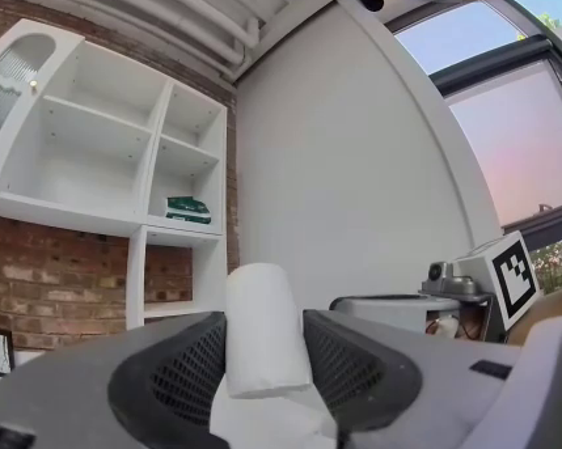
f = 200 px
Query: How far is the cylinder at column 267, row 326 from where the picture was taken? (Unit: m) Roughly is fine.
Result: approximately 0.10m
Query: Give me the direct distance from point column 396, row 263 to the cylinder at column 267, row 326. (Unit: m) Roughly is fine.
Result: approximately 0.68m
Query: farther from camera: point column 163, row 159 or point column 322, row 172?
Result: point column 322, row 172
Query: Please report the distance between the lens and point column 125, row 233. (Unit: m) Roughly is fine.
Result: approximately 0.60m
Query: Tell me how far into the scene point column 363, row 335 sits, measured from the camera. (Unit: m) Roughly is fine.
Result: approximately 0.08m
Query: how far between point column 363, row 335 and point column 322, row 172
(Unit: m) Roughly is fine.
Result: approximately 0.86m
